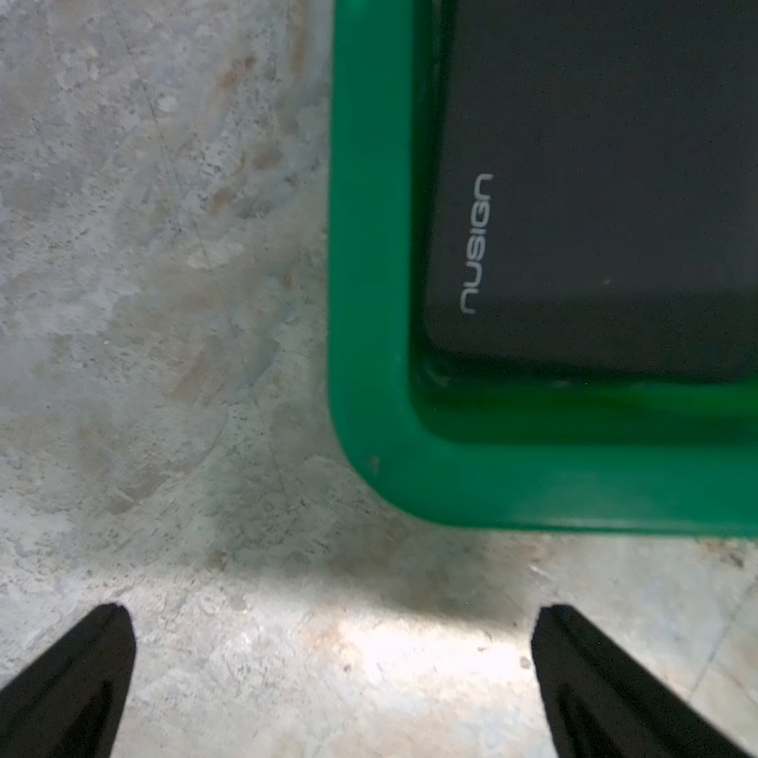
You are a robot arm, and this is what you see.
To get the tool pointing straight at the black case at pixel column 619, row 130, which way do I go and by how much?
Shift it 2.5 inches to the right and 3.6 inches up.

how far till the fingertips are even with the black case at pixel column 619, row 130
Approx. 1.8 inches.

